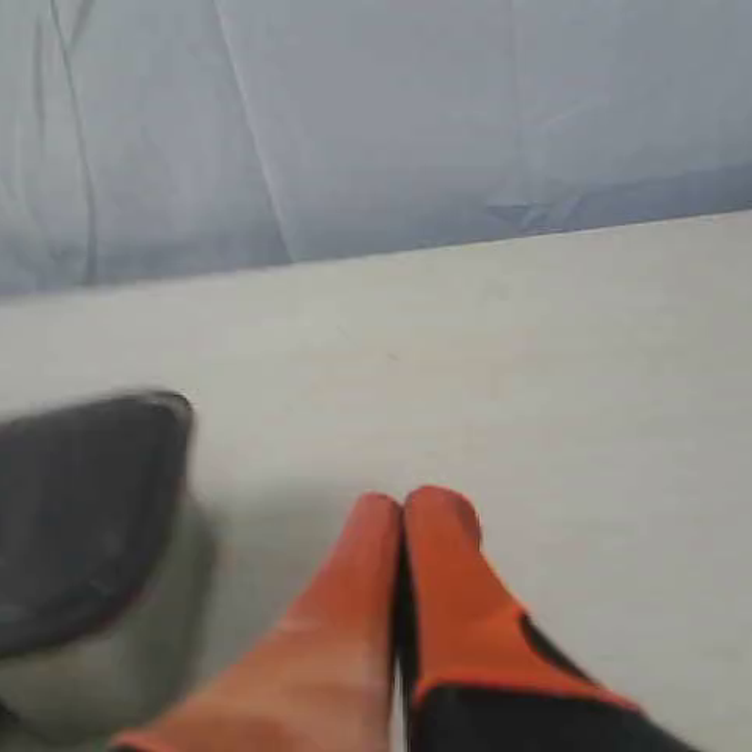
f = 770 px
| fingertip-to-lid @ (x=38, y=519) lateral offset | left by 15.5 cm |
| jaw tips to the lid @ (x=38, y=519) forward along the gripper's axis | 18.5 cm |
